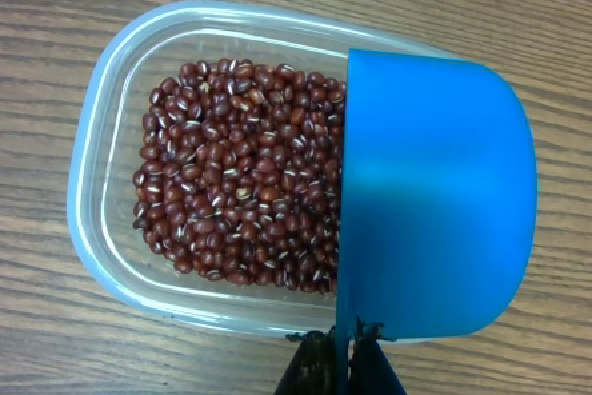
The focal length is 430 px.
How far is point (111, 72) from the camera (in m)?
0.15
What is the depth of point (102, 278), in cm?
14.3
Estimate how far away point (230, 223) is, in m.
0.17
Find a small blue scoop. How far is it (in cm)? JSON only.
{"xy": [439, 154], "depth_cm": 9.8}
